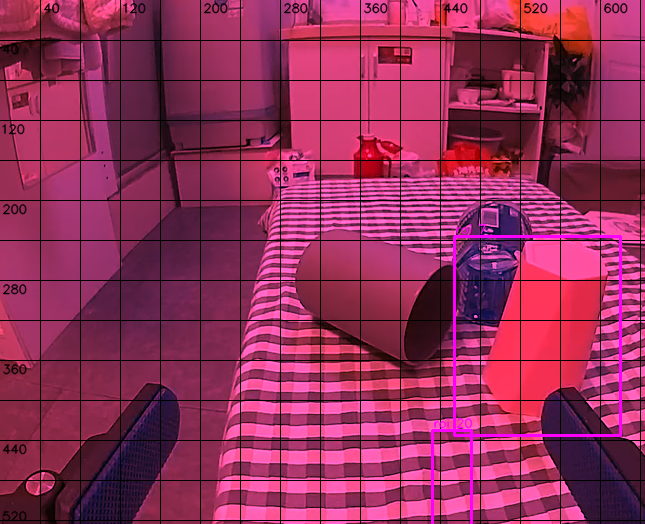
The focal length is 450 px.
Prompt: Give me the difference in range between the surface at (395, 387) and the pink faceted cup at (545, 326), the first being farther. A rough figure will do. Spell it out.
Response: two inches

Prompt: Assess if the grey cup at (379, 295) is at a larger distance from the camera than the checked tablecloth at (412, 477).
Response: yes

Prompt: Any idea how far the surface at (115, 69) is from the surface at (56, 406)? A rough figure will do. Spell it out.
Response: forty-nine inches

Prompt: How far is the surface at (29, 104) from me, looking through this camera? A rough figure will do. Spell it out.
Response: thirty-nine inches

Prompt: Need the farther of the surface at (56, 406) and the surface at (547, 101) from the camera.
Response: the surface at (547, 101)

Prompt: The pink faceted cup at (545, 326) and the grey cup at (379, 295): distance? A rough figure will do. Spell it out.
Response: four inches

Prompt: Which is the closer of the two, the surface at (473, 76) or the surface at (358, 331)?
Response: the surface at (358, 331)

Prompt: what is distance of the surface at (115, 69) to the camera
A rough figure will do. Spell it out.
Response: fifty-nine inches

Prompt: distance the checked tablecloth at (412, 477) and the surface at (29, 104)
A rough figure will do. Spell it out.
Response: fifty-one inches

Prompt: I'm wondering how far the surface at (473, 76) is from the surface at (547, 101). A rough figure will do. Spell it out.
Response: sixteen inches

